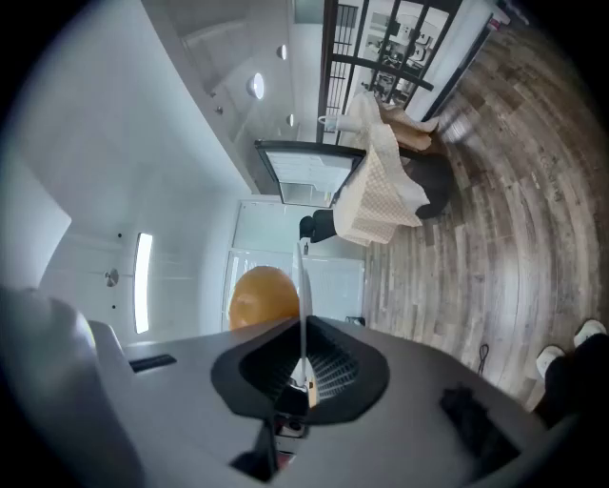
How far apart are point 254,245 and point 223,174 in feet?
4.251

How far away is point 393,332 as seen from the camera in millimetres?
1208

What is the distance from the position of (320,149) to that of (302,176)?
299 mm

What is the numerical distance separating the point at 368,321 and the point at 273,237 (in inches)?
78.38

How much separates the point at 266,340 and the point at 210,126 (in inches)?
77.76

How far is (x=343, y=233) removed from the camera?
36.44 inches

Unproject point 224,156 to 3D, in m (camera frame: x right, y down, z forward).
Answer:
(-1.102, -1.171, 1.617)

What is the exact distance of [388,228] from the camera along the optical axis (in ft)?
2.341

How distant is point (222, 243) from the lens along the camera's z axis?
2.372 m

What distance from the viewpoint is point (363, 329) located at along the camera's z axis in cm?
7.9

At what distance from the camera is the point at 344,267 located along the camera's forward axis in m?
2.329

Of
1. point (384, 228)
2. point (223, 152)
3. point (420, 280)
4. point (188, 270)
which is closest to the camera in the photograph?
point (384, 228)

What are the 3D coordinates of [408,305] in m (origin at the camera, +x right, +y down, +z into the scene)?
(0.930, 0.560, 1.078)

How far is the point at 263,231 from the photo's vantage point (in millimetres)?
2445

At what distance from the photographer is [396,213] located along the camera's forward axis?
0.603 m

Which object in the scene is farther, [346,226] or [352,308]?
[352,308]

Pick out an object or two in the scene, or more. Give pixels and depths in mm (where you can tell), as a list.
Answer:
- food (264, 295): 103 mm
- plate (302, 275)

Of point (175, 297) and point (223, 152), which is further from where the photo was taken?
point (175, 297)
